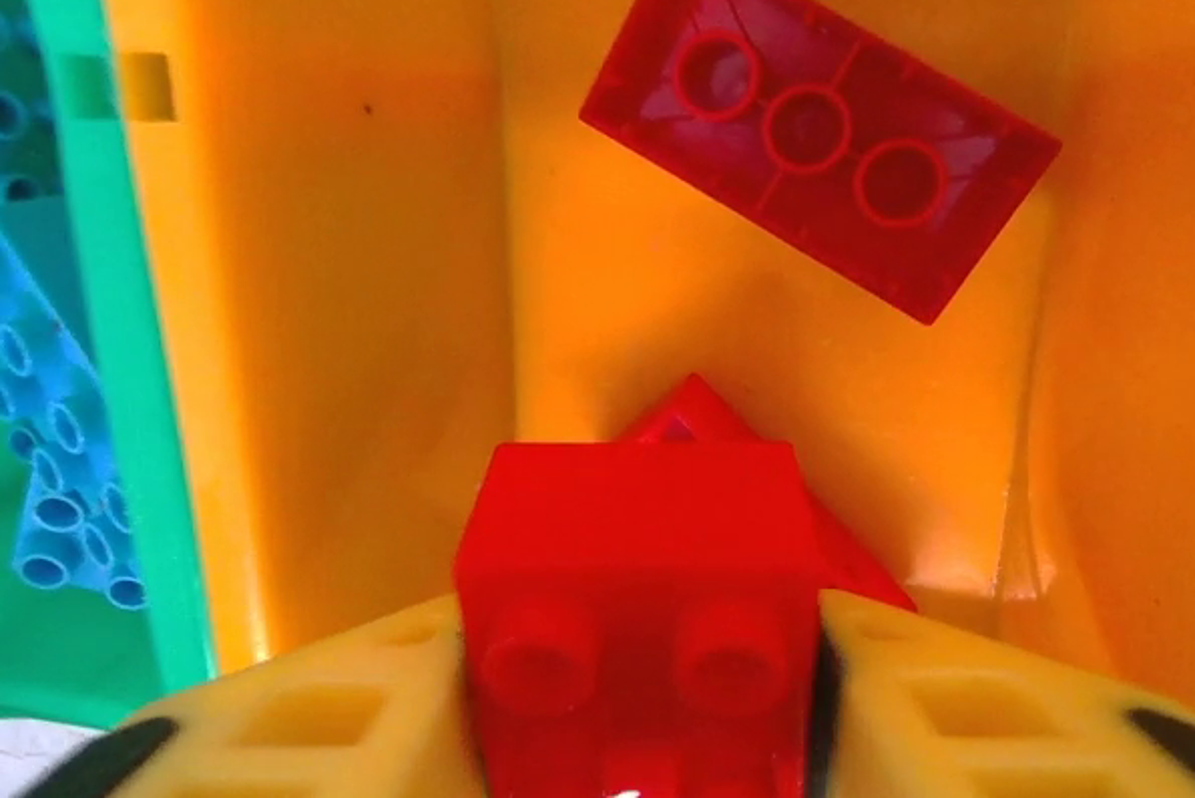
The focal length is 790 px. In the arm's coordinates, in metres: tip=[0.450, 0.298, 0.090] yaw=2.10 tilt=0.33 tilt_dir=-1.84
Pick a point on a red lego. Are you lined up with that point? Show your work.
Red lego: at (633, 535)
Spot straight below the gripper: (646, 632)
Offset right in the image ≈ 0.003 m
Offset up in the image ≈ 0.020 m
Image right, in the arm's axes = (cos(yaw), sin(yaw)) = (cos(2.10), sin(2.10)) = (-0.505, 0.863)
Image up, in the arm's axes = (-sin(yaw), cos(yaw)) = (-0.863, -0.505)
Move = offset right × image right + offset up × image up = 0.003 × (-0.505, 0.863) + 0.020 × (-0.863, -0.505) = (-0.019, -0.008) m
Target = tip + move = (0.450, 0.298) + (-0.019, -0.008) = (0.431, 0.290) m
Length of the move = √((-0.019)² + (-0.008)²) = 0.021 m
Lined up (within 0.02 m)? 0.021 ≥ 0.02, so no
